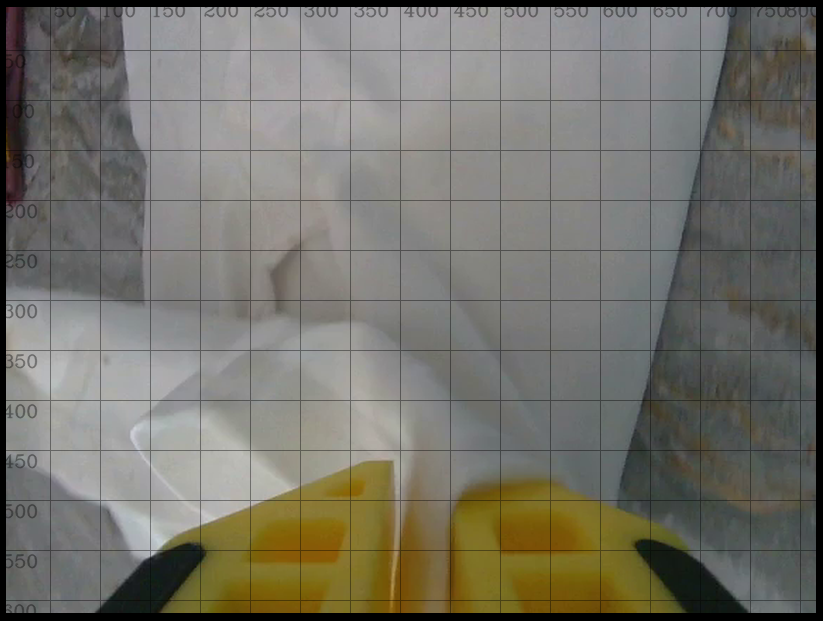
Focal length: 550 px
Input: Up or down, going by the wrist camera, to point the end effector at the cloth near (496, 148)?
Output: Up
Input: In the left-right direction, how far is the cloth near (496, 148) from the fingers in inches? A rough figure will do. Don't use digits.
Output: Right one inch
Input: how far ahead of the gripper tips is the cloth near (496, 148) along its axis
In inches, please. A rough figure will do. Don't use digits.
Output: Five inches
